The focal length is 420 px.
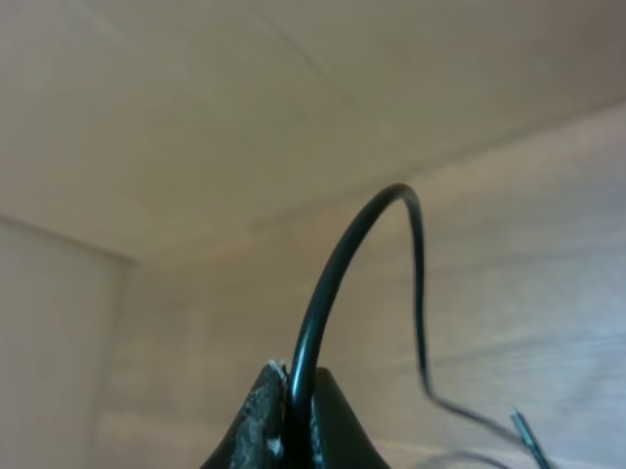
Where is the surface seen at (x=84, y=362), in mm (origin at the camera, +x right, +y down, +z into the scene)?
(-567, 318, 1035)

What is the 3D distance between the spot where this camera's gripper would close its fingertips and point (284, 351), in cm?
62.0

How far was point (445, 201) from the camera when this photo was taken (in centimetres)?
59.0

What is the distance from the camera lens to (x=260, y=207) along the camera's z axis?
78.7 centimetres

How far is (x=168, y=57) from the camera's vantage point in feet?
1.509

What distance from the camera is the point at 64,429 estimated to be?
0.969 metres

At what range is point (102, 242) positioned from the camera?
102.3 centimetres

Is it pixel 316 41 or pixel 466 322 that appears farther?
pixel 466 322

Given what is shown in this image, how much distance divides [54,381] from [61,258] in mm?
291

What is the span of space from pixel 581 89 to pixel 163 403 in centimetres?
88.0

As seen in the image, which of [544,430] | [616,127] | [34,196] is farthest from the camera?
[34,196]

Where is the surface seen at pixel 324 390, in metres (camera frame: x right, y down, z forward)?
(0.002, 0.029, 0.080)

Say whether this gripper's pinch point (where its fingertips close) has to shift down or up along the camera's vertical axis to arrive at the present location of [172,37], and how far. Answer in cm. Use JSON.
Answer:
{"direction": "up", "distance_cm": 23.9}

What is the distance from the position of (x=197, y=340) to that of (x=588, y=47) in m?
0.781

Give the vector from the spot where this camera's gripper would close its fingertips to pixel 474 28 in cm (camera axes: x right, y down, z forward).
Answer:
(15.6, -23.3, 31.1)

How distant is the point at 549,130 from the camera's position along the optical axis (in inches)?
20.70

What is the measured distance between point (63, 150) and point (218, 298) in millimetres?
387

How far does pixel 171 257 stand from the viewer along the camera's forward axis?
3.385 ft

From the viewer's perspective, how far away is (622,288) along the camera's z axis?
42.7cm

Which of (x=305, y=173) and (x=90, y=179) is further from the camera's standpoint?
(x=90, y=179)

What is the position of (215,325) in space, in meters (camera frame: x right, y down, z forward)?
(-0.192, 0.179, 0.833)

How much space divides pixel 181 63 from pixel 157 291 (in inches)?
26.98

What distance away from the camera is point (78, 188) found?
76.0 cm

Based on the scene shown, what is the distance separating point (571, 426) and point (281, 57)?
1.569 feet

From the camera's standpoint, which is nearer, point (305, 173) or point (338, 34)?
point (338, 34)

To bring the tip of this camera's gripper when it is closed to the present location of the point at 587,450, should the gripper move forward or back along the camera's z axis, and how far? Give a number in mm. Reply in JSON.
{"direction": "forward", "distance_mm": 310}

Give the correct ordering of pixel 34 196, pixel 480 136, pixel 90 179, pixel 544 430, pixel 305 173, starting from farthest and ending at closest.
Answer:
pixel 34 196, pixel 90 179, pixel 305 173, pixel 480 136, pixel 544 430
